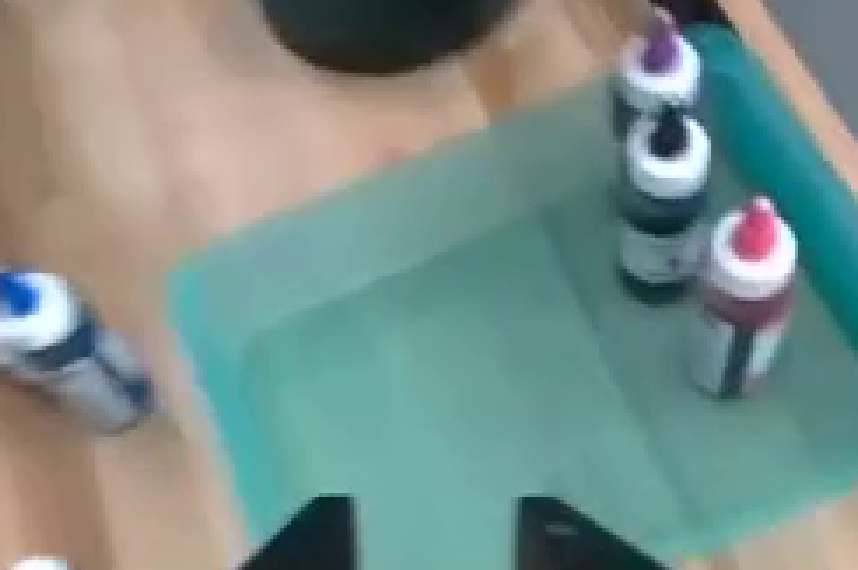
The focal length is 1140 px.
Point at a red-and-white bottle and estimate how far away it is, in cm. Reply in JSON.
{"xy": [744, 288], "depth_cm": 38.0}
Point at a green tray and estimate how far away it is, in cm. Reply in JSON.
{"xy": [439, 372], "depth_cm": 49.2}
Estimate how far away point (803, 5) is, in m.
1.542
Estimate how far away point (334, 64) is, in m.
0.561
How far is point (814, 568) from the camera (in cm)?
42.7
